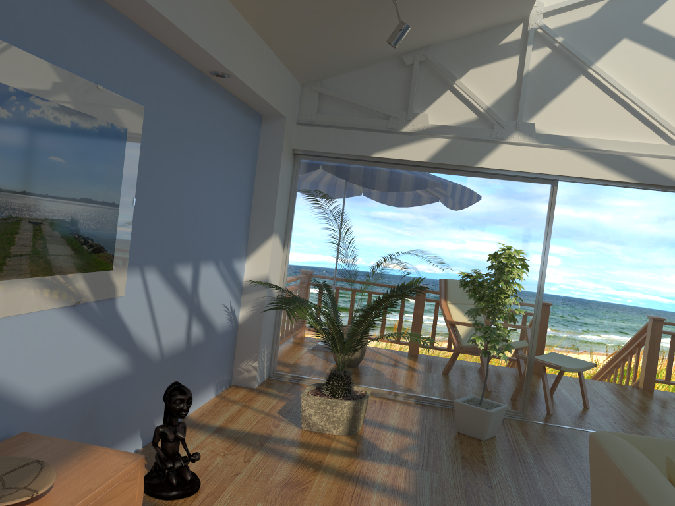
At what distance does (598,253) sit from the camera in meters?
10.8

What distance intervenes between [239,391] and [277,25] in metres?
2.73

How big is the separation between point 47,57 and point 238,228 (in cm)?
241

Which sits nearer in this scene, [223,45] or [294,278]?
[223,45]

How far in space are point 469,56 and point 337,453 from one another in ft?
10.8

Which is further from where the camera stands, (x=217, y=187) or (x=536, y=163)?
(x=536, y=163)

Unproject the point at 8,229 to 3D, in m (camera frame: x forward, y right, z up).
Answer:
(2.06, -1.16, 0.08)

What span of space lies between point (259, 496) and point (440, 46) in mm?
3719

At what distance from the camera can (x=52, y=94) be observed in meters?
2.19

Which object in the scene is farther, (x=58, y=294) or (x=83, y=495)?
(x=58, y=294)

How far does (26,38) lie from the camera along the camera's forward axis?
2.03 m

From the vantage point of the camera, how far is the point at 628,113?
4.62m

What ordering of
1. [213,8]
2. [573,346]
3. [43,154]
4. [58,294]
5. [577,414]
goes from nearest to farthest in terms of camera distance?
[43,154] → [58,294] → [213,8] → [577,414] → [573,346]

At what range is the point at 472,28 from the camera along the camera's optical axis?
15.3 ft

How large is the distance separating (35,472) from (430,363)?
3.56 metres

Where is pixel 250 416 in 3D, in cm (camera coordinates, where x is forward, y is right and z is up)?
(406, -60, -114)

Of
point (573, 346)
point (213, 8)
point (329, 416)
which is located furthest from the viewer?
point (573, 346)

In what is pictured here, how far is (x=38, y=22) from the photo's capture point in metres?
2.08

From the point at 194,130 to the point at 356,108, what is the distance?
187 centimetres

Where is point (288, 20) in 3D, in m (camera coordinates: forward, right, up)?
(3.67, -0.31, 1.46)

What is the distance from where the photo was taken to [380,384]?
197 inches

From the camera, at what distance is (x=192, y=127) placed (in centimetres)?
345

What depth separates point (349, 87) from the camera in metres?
4.97
